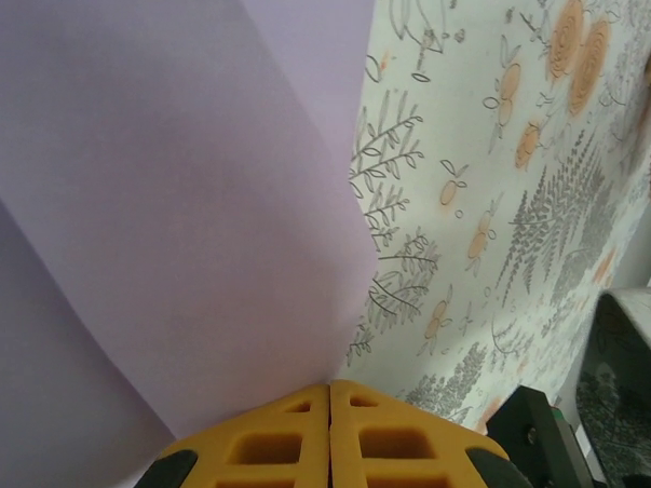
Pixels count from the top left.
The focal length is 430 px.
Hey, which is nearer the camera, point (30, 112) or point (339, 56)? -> point (30, 112)
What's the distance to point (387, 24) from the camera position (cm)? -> about 8.7 centimeters
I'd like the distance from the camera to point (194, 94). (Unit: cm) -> about 6.4 centimeters
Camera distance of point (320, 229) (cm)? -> about 9.2 centimeters
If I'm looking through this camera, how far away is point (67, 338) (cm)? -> about 6.3 centimeters
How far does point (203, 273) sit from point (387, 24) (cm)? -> about 6.2 centimeters
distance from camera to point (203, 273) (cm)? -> about 7.4 centimeters
